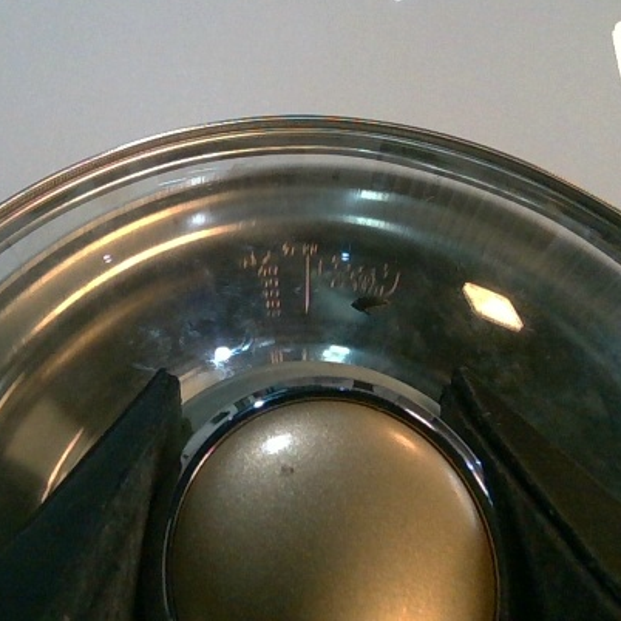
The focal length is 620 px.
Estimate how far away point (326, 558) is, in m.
0.078
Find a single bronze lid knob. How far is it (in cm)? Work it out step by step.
Location: (331, 529)
Endpoints: (173, 503), (492, 503)
Size in the image = 492 - 173 = 319 px
Actual size ≈ 4.0 cm
Depth = focal length · actual size / size in the image = 620 · 4.0 / 319 = 7.8 cm
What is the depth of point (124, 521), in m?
0.069
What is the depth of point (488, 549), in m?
0.075
